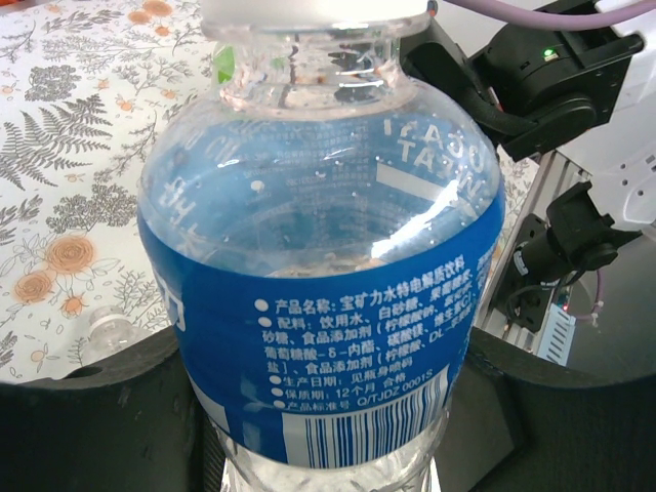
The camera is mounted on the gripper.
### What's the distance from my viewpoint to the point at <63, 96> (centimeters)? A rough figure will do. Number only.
47

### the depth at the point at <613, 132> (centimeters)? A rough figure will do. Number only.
68

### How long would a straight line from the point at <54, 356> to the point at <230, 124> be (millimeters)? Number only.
359

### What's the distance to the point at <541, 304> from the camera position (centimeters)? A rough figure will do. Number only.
53

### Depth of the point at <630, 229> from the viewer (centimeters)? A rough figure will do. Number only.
42

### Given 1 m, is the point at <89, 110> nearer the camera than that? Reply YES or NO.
YES.

